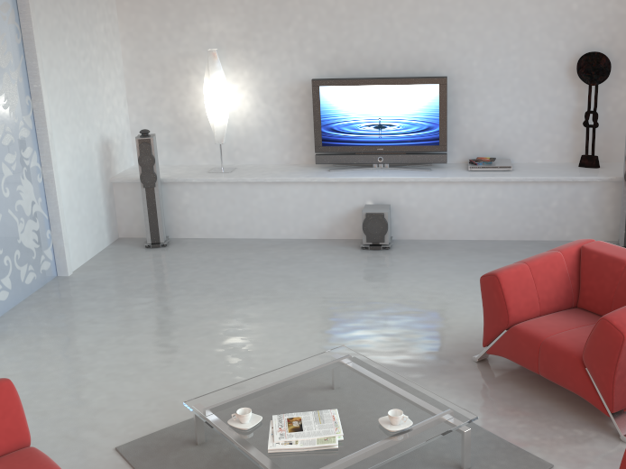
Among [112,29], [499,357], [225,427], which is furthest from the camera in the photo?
[112,29]

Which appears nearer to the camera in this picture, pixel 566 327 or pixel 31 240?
pixel 566 327

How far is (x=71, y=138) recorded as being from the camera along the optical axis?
750 centimetres

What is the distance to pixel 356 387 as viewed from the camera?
4.46 m

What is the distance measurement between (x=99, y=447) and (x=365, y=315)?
7.71 ft

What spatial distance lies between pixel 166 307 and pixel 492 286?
2.82 m

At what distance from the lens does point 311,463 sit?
12.4ft

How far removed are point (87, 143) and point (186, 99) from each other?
4.12ft

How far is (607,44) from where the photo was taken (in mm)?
7675

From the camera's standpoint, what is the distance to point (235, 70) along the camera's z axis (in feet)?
27.6

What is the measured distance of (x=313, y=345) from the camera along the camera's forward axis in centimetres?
571

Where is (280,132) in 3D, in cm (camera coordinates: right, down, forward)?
(-35, -109, 852)

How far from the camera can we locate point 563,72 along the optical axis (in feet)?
25.7

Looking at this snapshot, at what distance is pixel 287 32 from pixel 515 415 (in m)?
4.95

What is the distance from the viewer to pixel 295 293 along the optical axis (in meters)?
6.71

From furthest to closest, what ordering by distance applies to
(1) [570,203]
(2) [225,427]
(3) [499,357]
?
(1) [570,203] → (3) [499,357] → (2) [225,427]

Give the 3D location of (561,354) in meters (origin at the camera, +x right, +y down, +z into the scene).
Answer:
(1.44, 0.70, 4.56)

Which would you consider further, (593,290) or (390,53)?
(390,53)

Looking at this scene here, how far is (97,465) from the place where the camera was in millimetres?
4400

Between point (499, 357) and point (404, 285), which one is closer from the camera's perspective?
point (499, 357)

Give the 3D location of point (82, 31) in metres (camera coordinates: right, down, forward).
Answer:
(-2.18, -1.93, 7.70)

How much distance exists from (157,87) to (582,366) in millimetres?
5716

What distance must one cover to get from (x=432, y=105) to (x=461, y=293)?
225 cm
